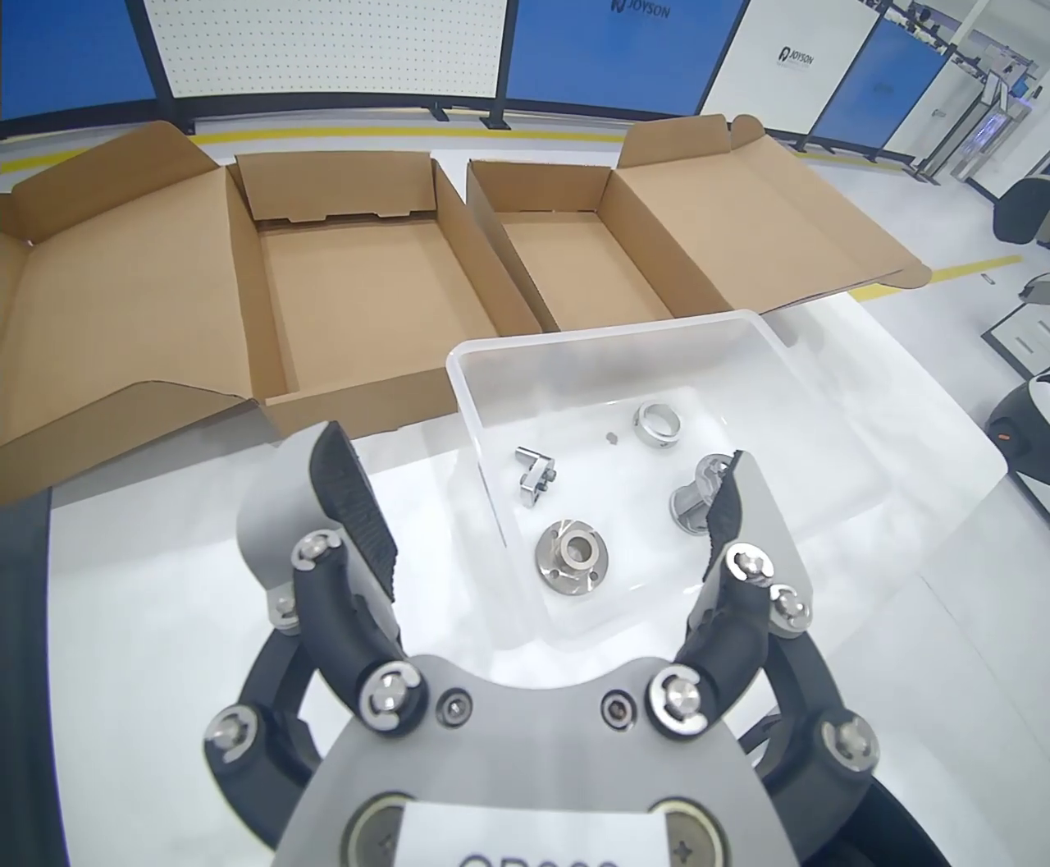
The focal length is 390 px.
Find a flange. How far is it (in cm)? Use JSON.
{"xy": [574, 557], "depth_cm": 29.8}
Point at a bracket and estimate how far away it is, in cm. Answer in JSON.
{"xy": [531, 479], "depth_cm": 31.8}
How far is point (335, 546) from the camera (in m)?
0.08
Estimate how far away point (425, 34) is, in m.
1.48
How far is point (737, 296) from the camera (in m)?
0.41
